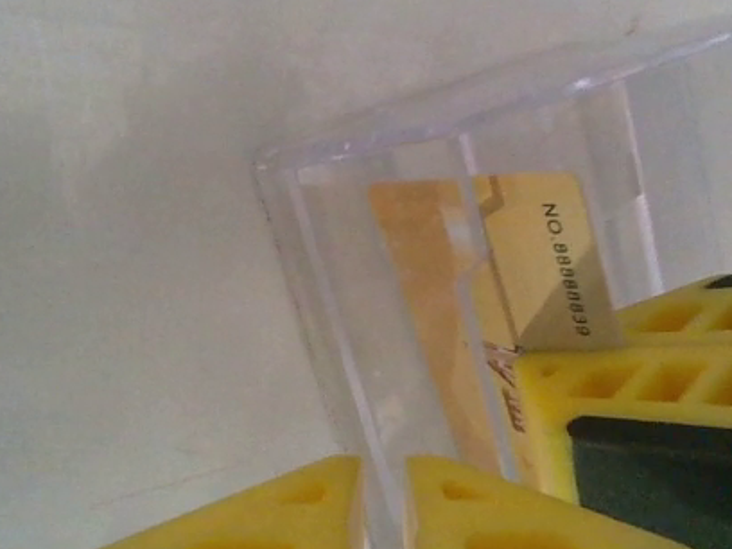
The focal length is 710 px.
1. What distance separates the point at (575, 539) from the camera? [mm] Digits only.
70
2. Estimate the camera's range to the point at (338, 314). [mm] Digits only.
158
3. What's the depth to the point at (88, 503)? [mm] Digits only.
137
